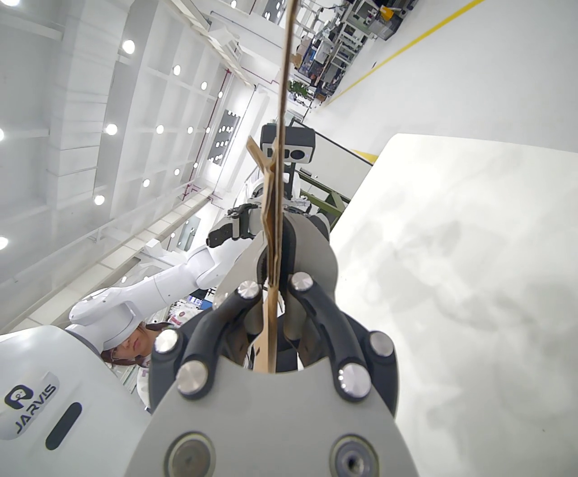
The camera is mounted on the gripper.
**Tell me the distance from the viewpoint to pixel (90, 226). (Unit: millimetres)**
4475 millimetres.

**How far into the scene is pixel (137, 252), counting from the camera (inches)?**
207.5 inches.

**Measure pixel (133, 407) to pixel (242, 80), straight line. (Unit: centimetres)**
734.5 centimetres.

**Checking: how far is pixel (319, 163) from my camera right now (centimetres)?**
160.4 centimetres.

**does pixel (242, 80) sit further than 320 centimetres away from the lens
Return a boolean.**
True

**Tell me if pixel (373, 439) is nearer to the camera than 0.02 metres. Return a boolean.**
False

